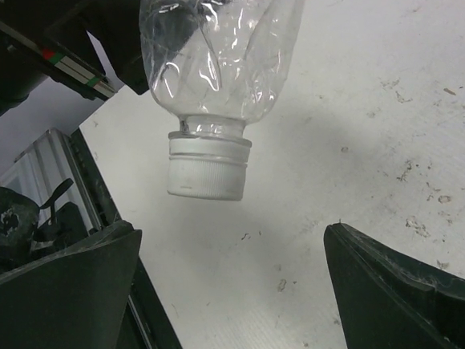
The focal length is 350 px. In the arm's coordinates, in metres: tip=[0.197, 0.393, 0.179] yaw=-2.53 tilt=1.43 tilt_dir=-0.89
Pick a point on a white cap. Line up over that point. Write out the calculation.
White cap: pixel (208, 159)
Going straight down, the gripper lands at: (322, 309)
Gap right in the picture ≈ 0.005 m, ignoring height (the point only appears left of the landing spot because of the viewpoint)
Gap up in the picture ≈ 0.016 m
Picture right, in the arm's axes = (cos(yaw), sin(yaw)) = (cos(-2.53), sin(-2.53)) = (-0.819, -0.574)
Picture up, in the arm's axes = (-sin(yaw), cos(yaw)) = (0.574, -0.819)
Move = gap right × picture right + gap up × picture up = 0.005 × (-0.819, -0.574) + 0.016 × (0.574, -0.819) = (0.005, -0.016) m
New position = tip + move = (0.197, 0.393) + (0.005, -0.016) = (0.202, 0.377) m
Length of the move = √(0.005² + (-0.016)²) = 0.017 m
Lined up already (within 0.02 m)? 0.017 < 0.02, so yes
